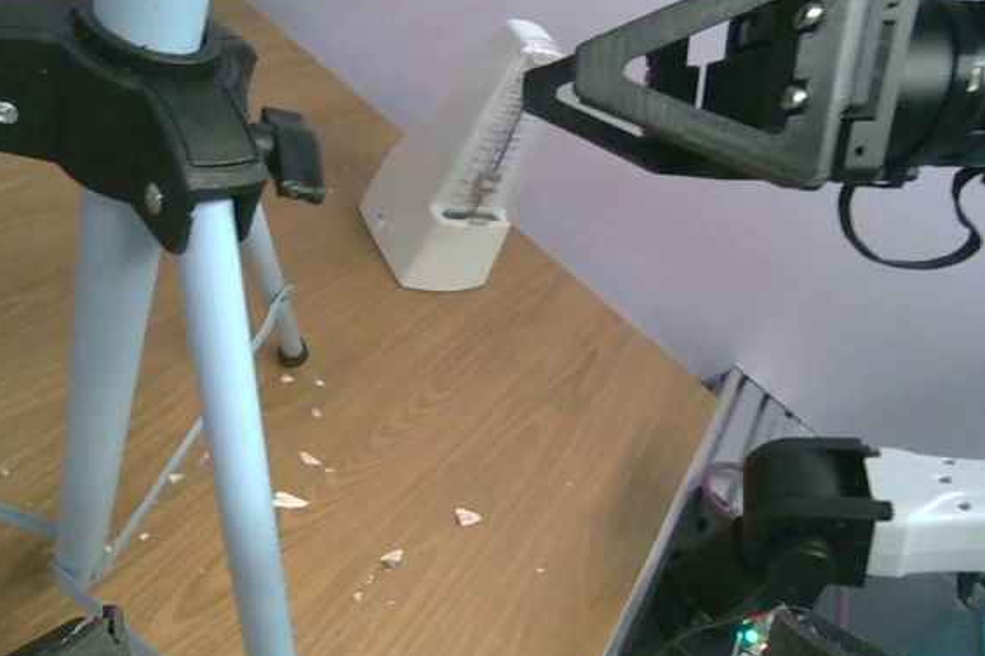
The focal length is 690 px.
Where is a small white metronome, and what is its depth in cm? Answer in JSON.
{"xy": [434, 200], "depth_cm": 52.4}
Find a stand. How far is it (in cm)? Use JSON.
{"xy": [113, 84], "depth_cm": 12.1}
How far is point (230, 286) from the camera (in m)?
0.140
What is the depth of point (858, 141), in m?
0.209
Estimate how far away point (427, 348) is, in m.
0.530
